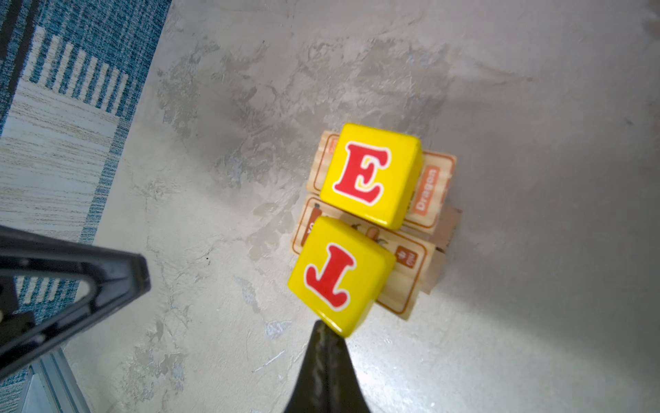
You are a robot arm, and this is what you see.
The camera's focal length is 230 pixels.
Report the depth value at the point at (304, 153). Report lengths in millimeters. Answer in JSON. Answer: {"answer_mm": 207}
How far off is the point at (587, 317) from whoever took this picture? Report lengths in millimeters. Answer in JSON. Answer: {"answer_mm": 116}
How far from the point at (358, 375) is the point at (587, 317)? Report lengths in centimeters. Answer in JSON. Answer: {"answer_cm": 13.1}
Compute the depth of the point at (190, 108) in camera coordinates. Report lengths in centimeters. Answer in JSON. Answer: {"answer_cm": 29.5}
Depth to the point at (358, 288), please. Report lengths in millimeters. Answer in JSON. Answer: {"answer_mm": 77}
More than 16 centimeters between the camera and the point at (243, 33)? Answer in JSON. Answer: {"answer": true}
